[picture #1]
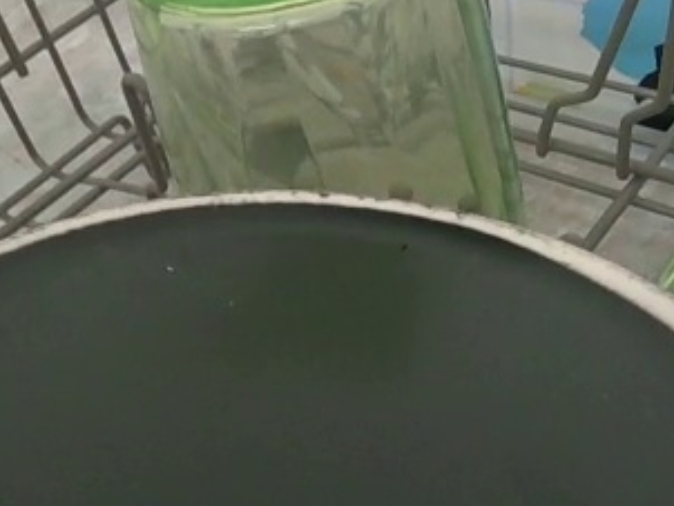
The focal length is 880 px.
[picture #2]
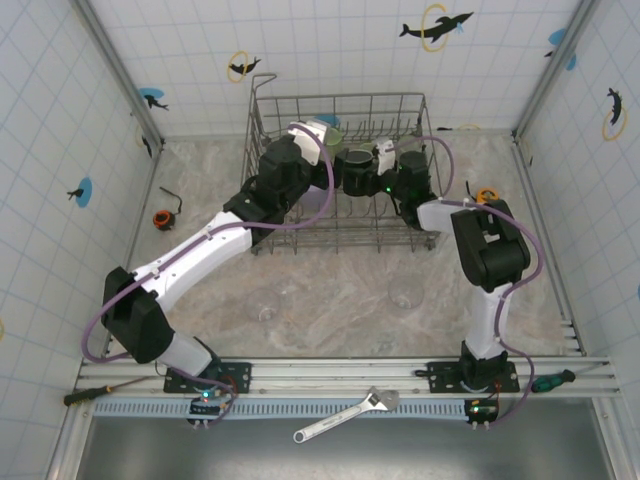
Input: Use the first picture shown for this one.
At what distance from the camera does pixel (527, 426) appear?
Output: 7.5 cm
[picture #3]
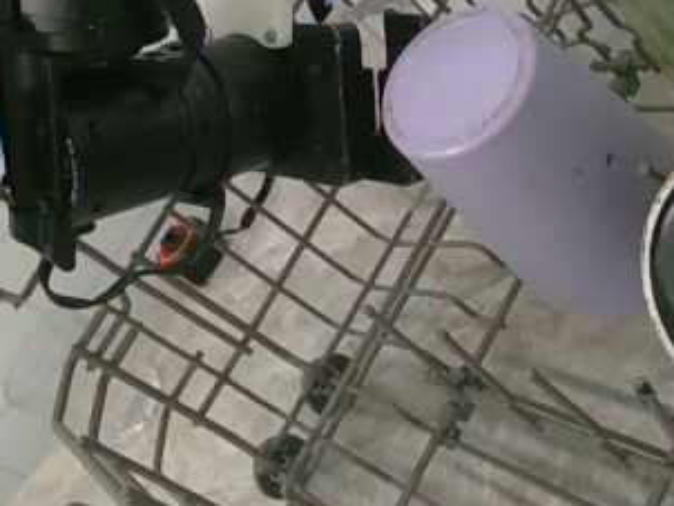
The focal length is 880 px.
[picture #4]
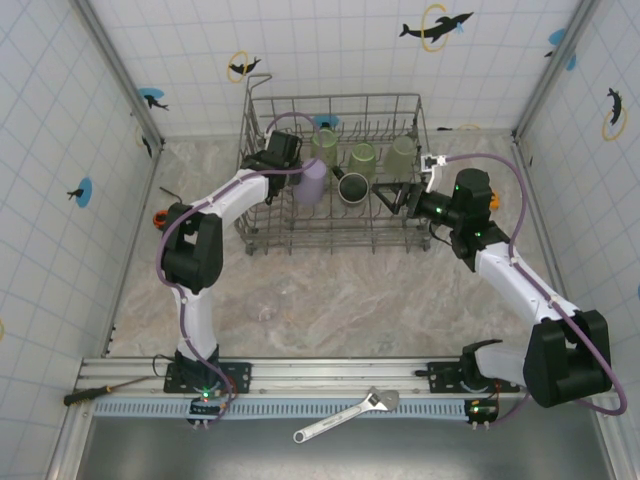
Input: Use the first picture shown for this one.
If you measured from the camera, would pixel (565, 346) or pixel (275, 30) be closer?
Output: pixel (565, 346)
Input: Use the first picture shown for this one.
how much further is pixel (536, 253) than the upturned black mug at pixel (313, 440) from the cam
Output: 2.9 cm
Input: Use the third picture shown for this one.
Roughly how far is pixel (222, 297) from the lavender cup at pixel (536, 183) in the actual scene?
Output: 42.8 cm
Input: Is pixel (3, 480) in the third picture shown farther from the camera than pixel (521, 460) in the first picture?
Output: yes
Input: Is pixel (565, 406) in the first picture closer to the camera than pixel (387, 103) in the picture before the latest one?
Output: yes
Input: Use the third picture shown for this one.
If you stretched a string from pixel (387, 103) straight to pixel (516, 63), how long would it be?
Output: 5.3 cm
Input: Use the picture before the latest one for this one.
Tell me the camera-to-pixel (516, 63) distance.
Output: 28.2 cm
